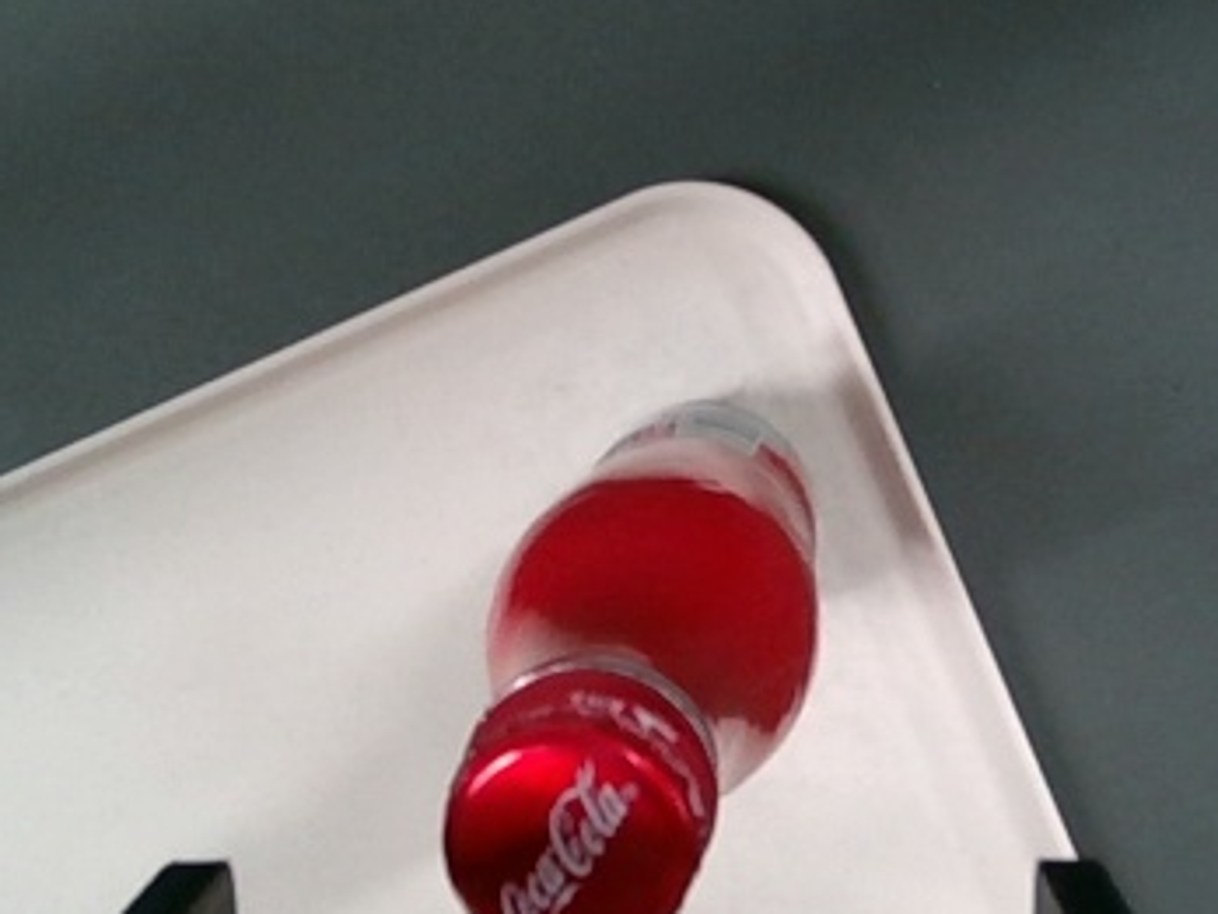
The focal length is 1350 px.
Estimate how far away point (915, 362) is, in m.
0.31
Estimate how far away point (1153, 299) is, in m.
0.30
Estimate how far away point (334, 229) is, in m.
0.31
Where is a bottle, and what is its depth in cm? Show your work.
Location: (656, 597)
Endpoints: (495, 596), (760, 760)
Span in the image = sqrt((760 - 495)^2 + (760 - 596)^2) = 312 px
Real span ≈ 4.9 cm
Depth = focal length * real span / span in the image = 1350 * 4.9 / 312 = 21.2 cm
